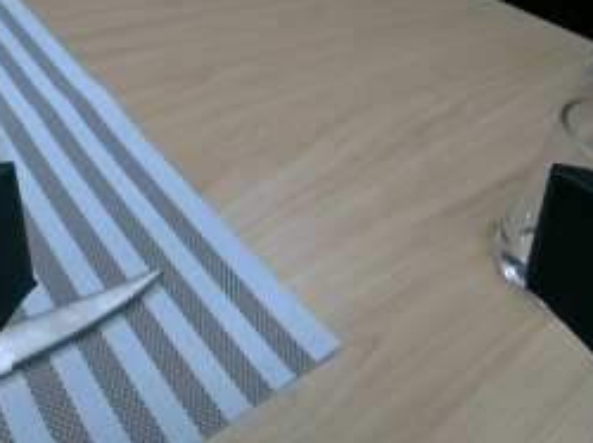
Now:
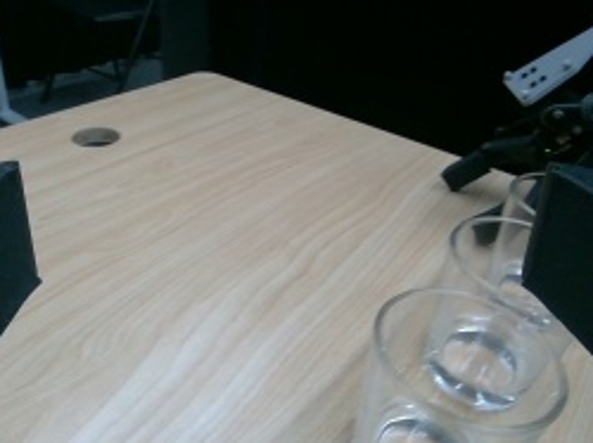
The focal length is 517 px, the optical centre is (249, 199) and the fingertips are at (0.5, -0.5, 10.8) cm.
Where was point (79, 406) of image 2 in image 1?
[259, 166]
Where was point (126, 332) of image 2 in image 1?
[294, 125]
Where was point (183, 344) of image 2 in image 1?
[345, 143]
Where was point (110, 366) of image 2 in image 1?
[281, 145]
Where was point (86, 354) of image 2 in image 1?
[261, 133]
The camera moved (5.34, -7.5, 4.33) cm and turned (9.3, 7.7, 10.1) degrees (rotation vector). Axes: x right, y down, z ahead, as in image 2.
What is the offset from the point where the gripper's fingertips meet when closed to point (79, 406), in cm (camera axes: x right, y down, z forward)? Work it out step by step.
In image 1: (259, 166)
Lens distortion: small
Without the rotation = (259, 166) rotated by (-9.3, -7.7, -10.1) degrees = (191, 255)
Parallax in y = 255 - 406 = -151 px
Pixels from centre = 255 - 199 = 56 px
Depth = (focal length * move down - pixels from centre * move ahead) / parallax = (517 * (-7.5) - 56 * 4.33) / (-151) = (-3877.5 - 242.48) / (-151) = -4119.98 / (-151) = 27.3 cm
Right of the camera = (x - centre x) * depth / focal length = (79 - 249) * 27.3 / 517 = -9.0 cm
Down from the camera = (y - centre y) * depth / focal length = (406 - 199) * 27.3 / 517 = 10.9 cm
Offset = (right, down, depth) - fingertips = (-9.0, 10.9, 27.3) - (0.5, -0.5, 10.8) = (-9.5, 11.4, 16.5) cm
Between the fingers? no
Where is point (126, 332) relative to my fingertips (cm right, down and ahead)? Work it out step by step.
In image 1: (294, 125)
Lens distortion: small
Without the rotation = (294, 125) rotated by (-9.3, -7.7, -10.1) degrees = (218, 209)
Parallax in y = 209 - 332 = -123 px
Pixels from centre = 209 - 199 = 10 px
Depth = (focal length * move down - pixels from centre * move ahead) / parallax = (517 * (-7.5) - 10 * 4.33) / (-123) = (-3877.5 - 43.3) / (-123) = -3920.8 / (-123) = 31.9 cm
Right of the camera = (x - centre x) * depth / focal length = (126 - 249) * 31.9 / 517 = -7.6 cm
Down from the camera = (y - centre y) * depth / focal length = (332 - 199) * 31.9 / 517 = 8.2 cm
Offset = (right, down, depth) - fingertips = (-7.6, 8.2, 31.9) - (0.5, -0.5, 10.8) = (-8.1, 8.7, 21.1) cm
Between the fingers? no
